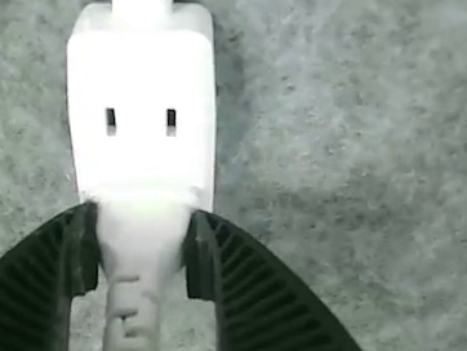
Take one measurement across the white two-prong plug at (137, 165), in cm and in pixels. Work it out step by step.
Actual size ≈ 3.0 cm
Edges: (75, 168), (214, 163)
Apparent size = √((214 - 75)² + (168 - 163)²) = 139 px
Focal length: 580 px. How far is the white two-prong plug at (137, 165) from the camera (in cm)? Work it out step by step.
Distance = focal length · actual size / apparent size = 580 · 3.0 / 139 = 12.5 cm
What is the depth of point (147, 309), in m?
0.116
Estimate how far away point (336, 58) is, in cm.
12.7
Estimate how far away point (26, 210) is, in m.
0.159
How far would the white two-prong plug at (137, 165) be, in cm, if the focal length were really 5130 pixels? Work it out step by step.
Distance = focal length · actual size / apparent size = 5130 · 3.0 / 139 = 110.7 cm
